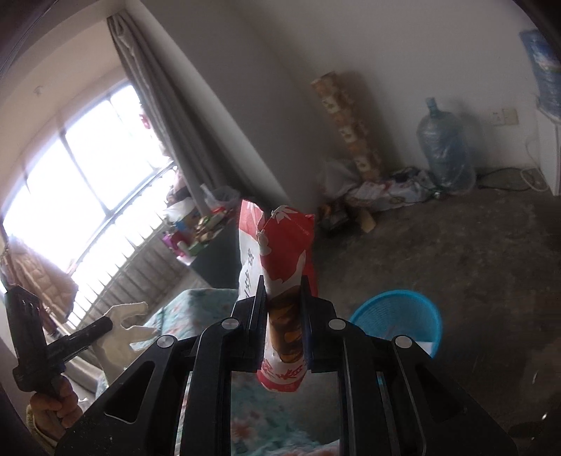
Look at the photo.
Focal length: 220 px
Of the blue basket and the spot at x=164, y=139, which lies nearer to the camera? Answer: the blue basket
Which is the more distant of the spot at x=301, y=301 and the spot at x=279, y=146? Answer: the spot at x=279, y=146
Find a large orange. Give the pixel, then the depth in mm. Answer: large orange not found
